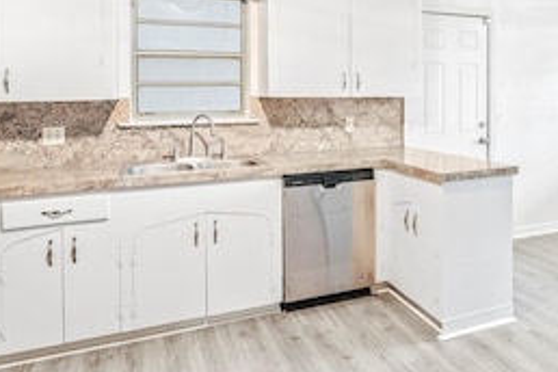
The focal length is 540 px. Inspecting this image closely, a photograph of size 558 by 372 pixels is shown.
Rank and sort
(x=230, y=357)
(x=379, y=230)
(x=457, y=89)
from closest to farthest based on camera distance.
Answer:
(x=230, y=357)
(x=379, y=230)
(x=457, y=89)

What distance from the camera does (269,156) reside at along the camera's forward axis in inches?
155

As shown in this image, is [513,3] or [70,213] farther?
[513,3]

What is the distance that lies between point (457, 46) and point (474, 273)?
88.5 inches

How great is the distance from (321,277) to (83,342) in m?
1.33

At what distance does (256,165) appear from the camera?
3.53 m

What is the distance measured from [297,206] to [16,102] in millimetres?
1729

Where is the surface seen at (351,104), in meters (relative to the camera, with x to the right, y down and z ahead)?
(0.60, -0.66, 4.19)

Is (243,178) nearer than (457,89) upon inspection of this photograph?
Yes

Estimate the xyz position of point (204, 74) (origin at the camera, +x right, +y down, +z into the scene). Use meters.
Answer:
(-0.48, -0.81, 3.86)

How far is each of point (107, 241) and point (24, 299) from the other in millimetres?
443

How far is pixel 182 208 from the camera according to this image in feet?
10.7

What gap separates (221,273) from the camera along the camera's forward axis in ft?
11.1

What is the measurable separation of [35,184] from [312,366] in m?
1.67

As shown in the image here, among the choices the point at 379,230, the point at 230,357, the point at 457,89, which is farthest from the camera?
the point at 457,89

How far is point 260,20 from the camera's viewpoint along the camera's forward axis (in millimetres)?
3759

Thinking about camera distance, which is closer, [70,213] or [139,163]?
[70,213]

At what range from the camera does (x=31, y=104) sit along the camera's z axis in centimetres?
360

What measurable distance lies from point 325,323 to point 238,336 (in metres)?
0.50

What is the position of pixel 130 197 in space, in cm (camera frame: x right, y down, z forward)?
(-76, 3, 318)

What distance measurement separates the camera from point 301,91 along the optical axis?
370 cm

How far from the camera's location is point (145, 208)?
3.21 meters

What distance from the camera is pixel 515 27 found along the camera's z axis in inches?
179
